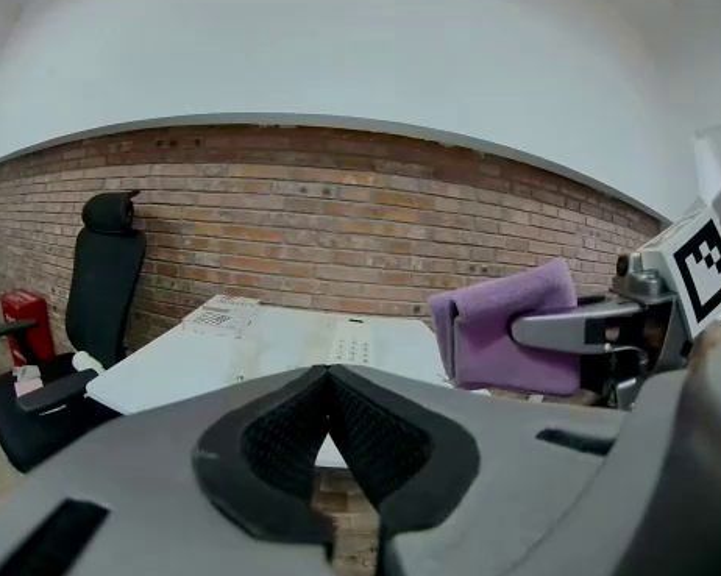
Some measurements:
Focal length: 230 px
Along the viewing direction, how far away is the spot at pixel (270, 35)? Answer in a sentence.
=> The depth at the spot at pixel (270, 35) is 19.5 inches.
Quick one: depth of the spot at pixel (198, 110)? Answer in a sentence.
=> The distance from the camera to the spot at pixel (198, 110) is 21.0 inches.
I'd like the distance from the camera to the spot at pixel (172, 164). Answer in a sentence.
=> The distance from the camera to the spot at pixel (172, 164) is 26.8 inches.
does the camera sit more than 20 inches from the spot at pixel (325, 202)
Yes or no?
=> Yes
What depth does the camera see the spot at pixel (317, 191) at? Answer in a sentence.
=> Seen from the camera, the spot at pixel (317, 191) lies at a depth of 31.2 inches.
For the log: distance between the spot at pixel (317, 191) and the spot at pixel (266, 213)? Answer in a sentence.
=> The real-world distance between the spot at pixel (317, 191) and the spot at pixel (266, 213) is approximately 8.2 inches.
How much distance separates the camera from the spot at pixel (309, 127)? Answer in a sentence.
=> The camera is separated from the spot at pixel (309, 127) by 28.7 inches.
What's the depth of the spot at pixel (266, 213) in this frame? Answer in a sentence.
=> The image puts the spot at pixel (266, 213) at a depth of 30.9 inches.
